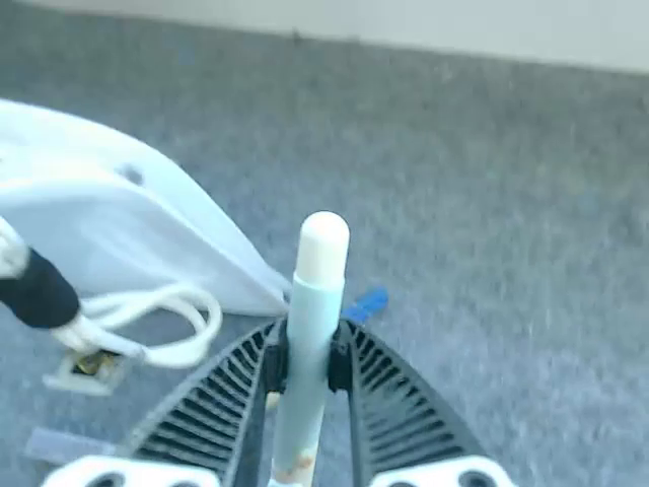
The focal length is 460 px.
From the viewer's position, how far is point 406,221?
0.337 metres

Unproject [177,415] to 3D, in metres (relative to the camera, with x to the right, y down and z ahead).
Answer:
(-0.031, 0.034, 0.090)

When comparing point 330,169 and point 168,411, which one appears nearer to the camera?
point 168,411

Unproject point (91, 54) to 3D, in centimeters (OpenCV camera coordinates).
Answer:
(-26.0, -20.2, 48.8)

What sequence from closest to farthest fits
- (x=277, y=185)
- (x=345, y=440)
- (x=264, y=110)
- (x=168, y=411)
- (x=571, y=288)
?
(x=168, y=411) → (x=345, y=440) → (x=571, y=288) → (x=277, y=185) → (x=264, y=110)

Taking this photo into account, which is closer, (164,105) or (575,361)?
(575,361)

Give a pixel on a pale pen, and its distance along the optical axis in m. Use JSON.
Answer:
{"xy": [315, 294], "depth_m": 0.115}

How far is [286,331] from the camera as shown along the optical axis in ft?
0.411

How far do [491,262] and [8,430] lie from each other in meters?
0.334

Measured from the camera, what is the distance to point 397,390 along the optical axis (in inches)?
3.89

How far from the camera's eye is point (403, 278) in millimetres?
313

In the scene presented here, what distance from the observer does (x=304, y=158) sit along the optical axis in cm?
38.0

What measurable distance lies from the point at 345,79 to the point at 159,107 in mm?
177

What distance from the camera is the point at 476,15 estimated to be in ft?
1.300

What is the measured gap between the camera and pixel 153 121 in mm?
424

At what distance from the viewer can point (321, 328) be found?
0.120 meters

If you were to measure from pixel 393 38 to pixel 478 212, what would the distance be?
0.210 meters

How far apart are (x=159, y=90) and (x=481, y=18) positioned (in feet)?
0.997
